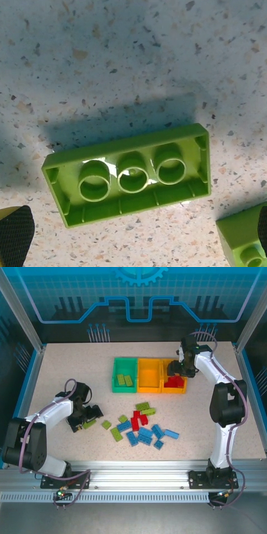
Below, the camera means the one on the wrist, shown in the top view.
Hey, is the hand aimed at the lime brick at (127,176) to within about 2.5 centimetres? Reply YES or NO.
YES
